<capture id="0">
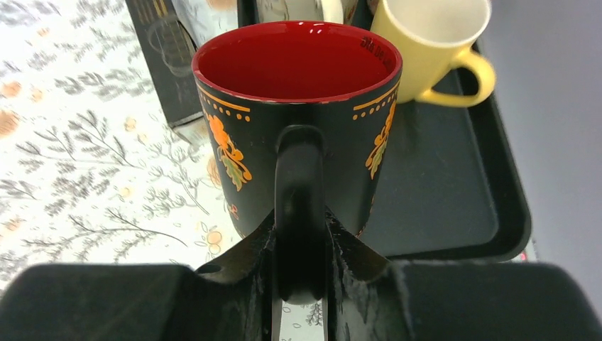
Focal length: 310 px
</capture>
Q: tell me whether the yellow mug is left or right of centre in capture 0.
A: Right.
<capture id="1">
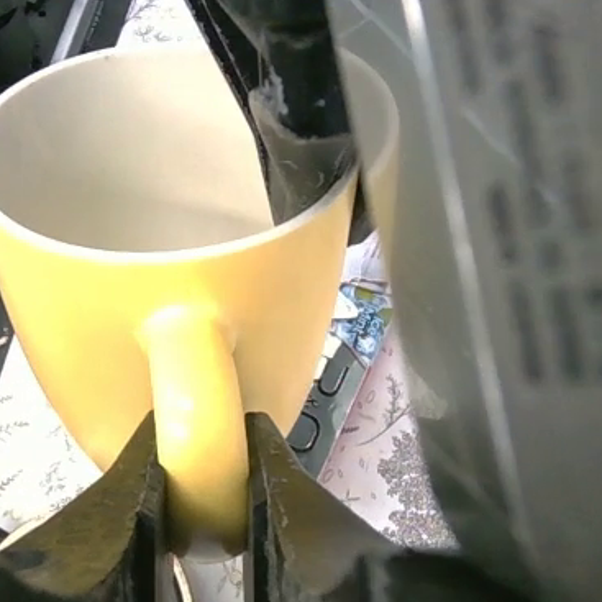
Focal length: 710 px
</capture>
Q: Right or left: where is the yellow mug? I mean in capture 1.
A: Left.
